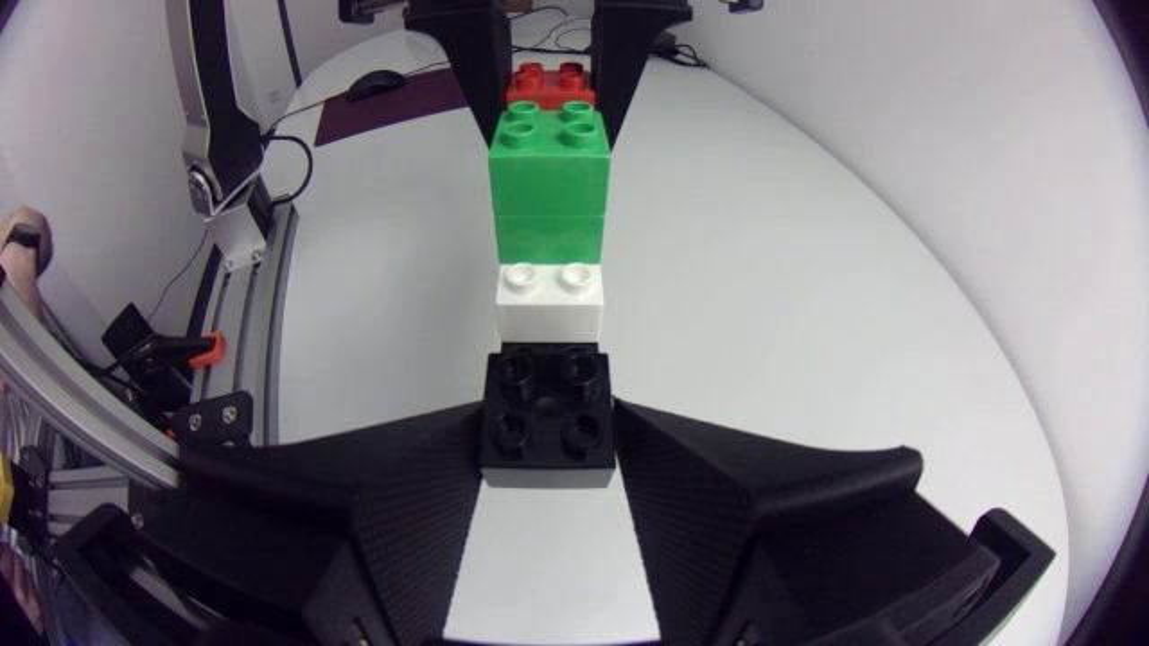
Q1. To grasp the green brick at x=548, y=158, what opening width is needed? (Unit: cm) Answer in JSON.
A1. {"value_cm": 3.0}

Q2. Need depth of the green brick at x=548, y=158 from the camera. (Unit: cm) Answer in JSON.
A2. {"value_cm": 9.8}

